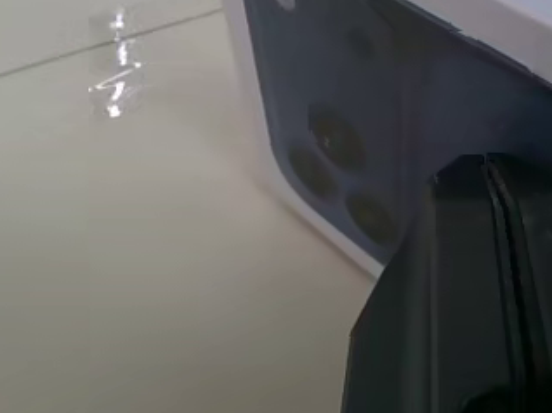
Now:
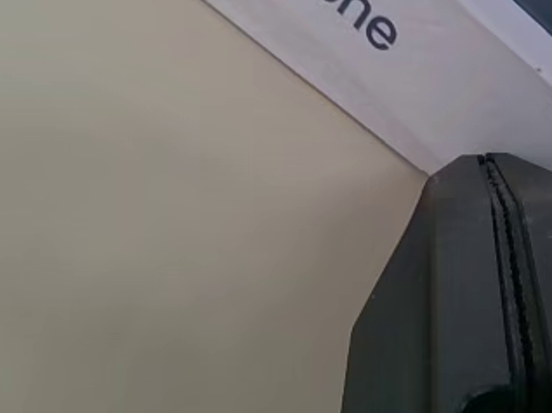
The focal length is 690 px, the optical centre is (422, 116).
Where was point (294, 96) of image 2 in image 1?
out of view
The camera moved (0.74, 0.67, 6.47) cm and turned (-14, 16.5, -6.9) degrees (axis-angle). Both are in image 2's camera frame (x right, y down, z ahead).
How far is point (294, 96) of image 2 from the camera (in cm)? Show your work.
Match in image 1: out of view, so can't triangulate
Depth by eye ≈ 10.9 cm
